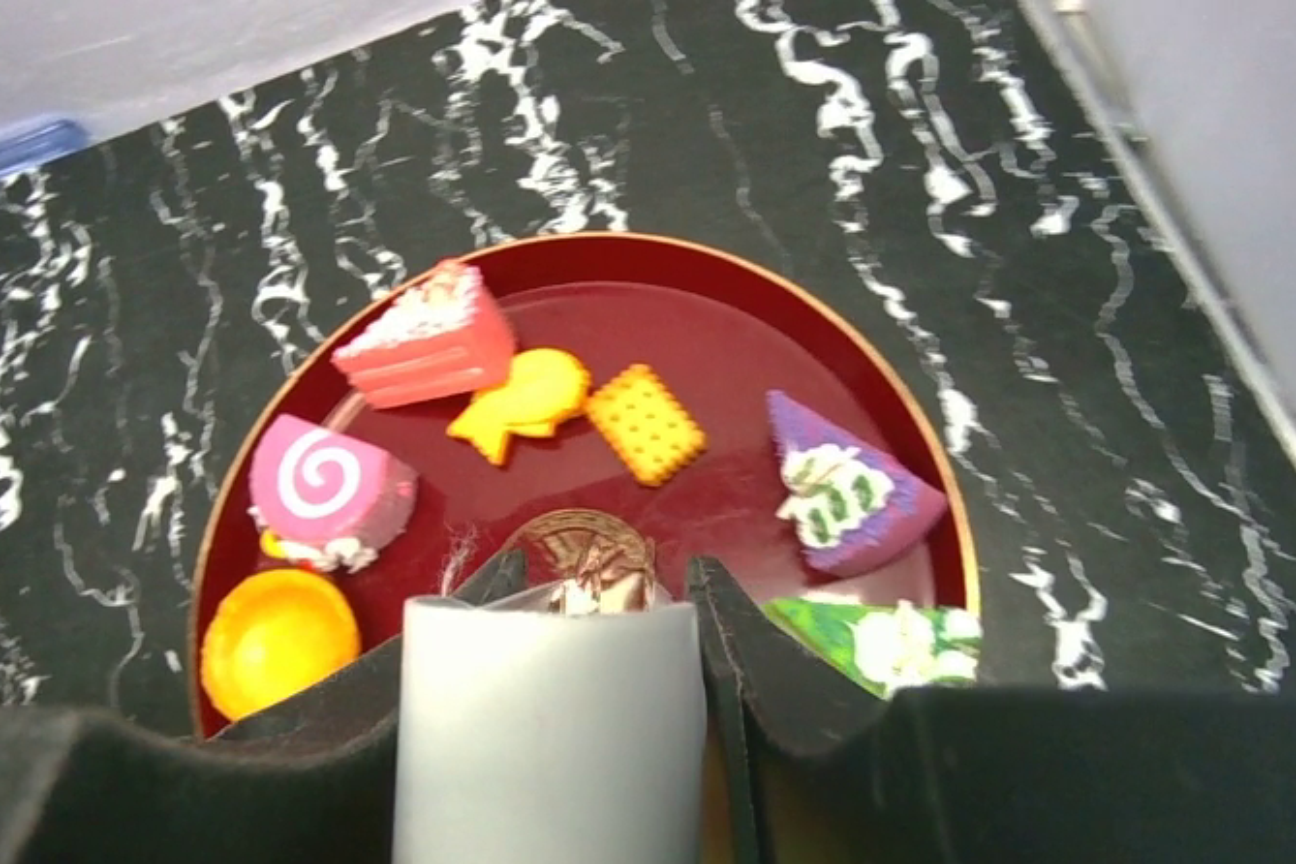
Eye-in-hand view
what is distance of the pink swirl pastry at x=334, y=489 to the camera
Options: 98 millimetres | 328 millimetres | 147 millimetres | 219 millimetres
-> 328 millimetres
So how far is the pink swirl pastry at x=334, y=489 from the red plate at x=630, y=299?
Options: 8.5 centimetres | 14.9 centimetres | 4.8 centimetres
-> 14.9 centimetres
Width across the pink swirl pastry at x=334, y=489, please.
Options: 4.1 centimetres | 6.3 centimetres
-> 6.3 centimetres
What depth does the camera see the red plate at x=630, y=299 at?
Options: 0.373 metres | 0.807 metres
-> 0.373 metres
